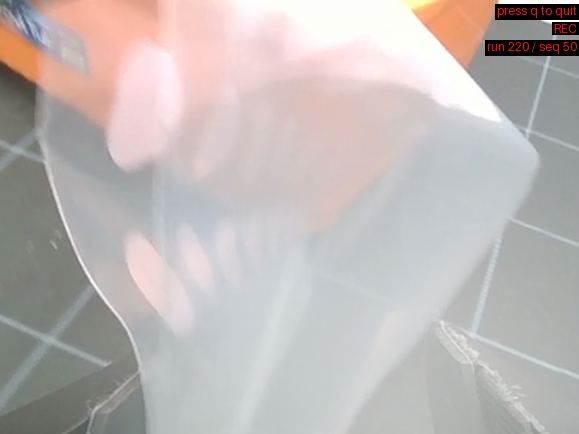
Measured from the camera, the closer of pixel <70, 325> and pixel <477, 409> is pixel <477, 409>.
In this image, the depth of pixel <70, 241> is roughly 365 mm.
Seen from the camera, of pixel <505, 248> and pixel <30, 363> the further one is pixel <505, 248>.
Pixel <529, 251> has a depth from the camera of 401 mm.
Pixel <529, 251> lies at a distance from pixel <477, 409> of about 328 mm.
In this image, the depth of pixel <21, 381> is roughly 303 mm.
